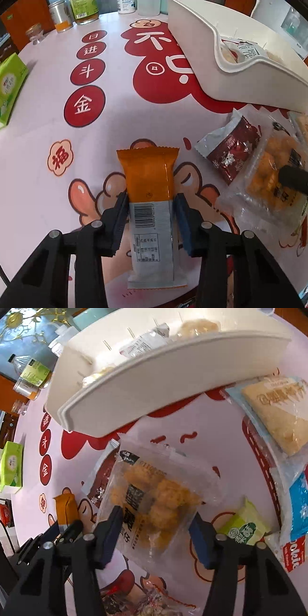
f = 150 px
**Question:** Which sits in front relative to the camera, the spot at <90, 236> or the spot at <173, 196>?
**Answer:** The spot at <90, 236>

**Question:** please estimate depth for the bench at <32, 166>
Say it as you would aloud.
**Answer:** Thirteen centimetres

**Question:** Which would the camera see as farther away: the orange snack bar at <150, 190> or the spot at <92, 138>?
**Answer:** The spot at <92, 138>

